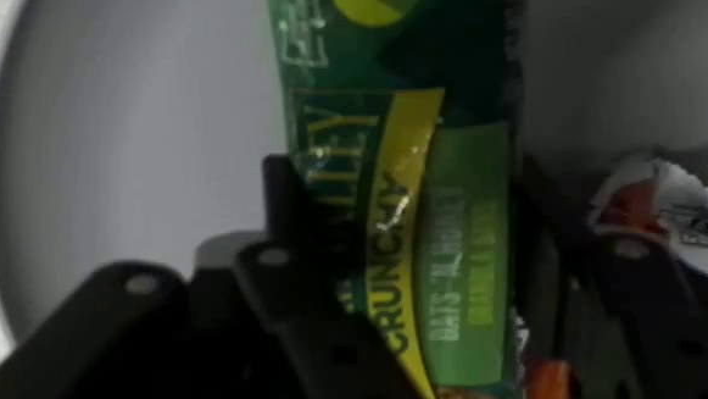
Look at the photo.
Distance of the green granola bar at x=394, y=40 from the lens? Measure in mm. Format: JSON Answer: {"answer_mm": 142}
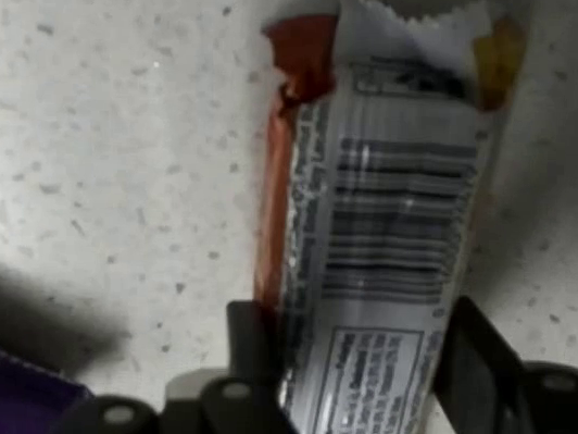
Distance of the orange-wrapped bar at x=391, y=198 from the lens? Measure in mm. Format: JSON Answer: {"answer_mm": 142}
